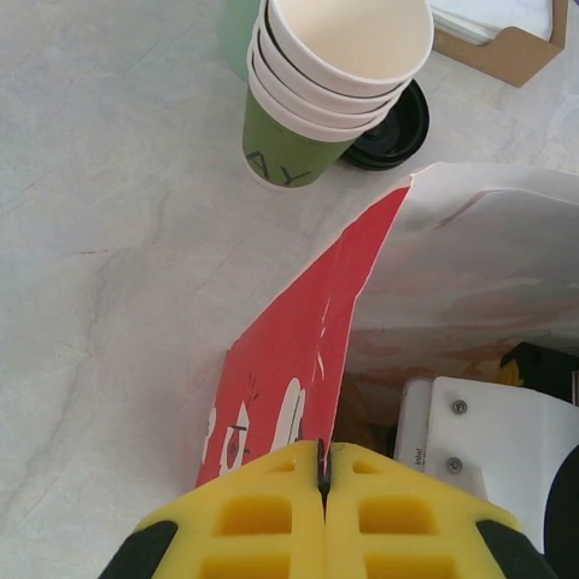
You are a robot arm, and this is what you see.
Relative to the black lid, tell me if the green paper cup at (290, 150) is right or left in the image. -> left
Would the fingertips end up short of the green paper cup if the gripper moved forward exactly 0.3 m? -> no
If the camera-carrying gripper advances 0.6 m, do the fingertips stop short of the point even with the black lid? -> no
